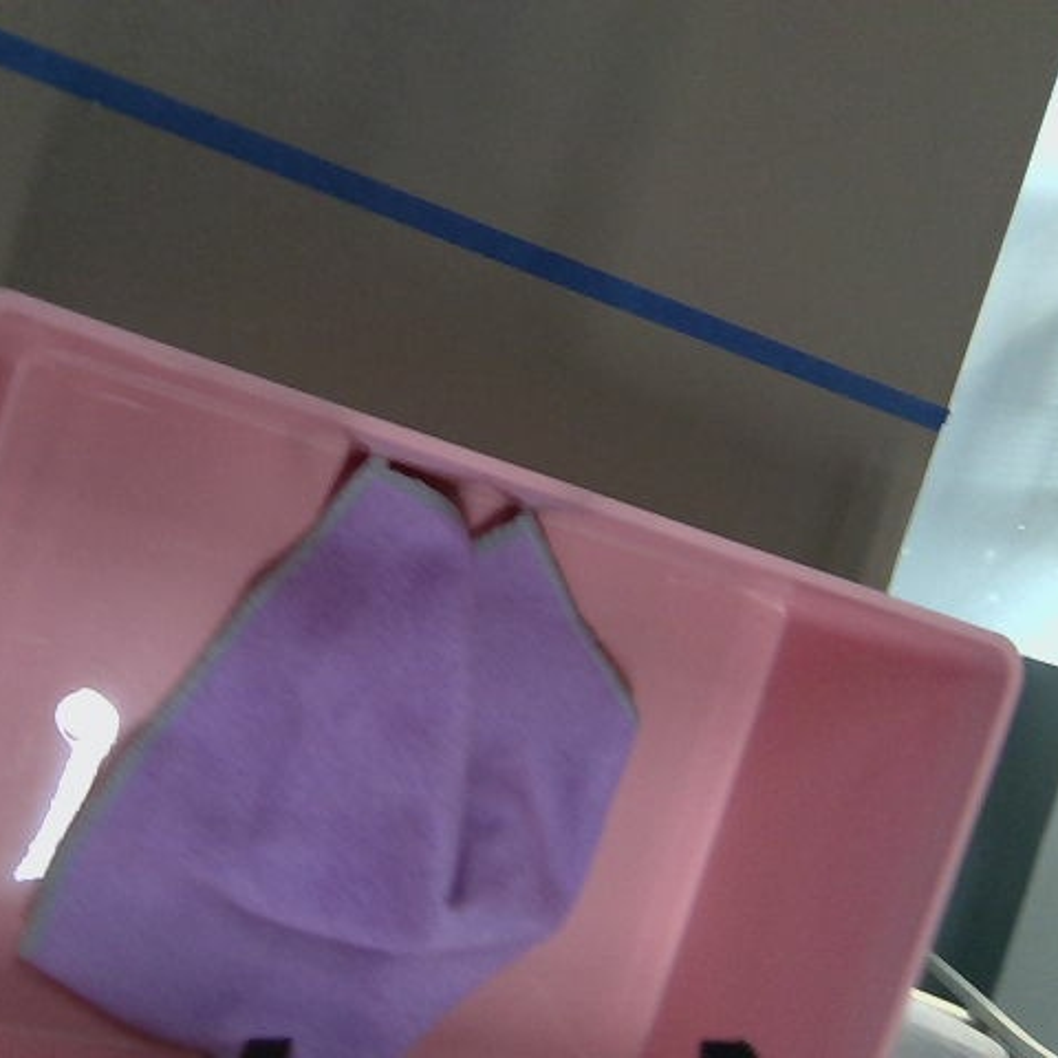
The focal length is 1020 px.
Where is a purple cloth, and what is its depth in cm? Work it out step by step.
Location: (366, 818)
Edges: (192, 669), (538, 943)
Apparent span = √((538 − 192)² + (943 − 669)²) = 441 px
Actual span ≈ 16.7 cm
Distance = focal length × actual span / apparent span = 1020 × 16.7 / 441 = 38.6 cm
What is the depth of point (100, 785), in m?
0.34
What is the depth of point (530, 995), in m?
0.40
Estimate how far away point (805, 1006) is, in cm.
34.6
